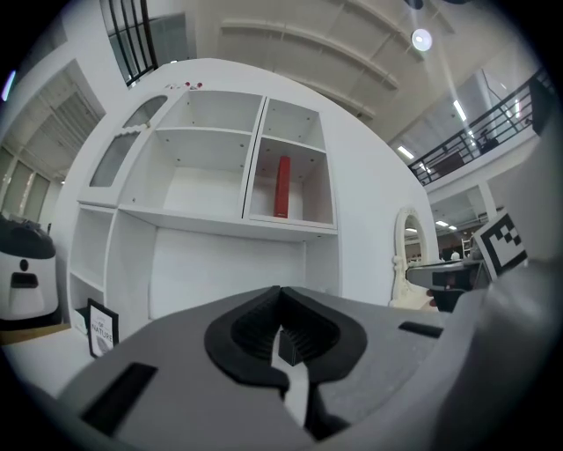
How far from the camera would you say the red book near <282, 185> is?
about 42.9 centimeters
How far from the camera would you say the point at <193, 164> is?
about 54.3 centimeters
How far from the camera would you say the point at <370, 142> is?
about 109.6 centimeters
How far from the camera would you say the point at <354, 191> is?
about 79.5 centimeters
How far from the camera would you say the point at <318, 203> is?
about 50.1 centimeters
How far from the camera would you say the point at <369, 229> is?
about 75.2 centimeters
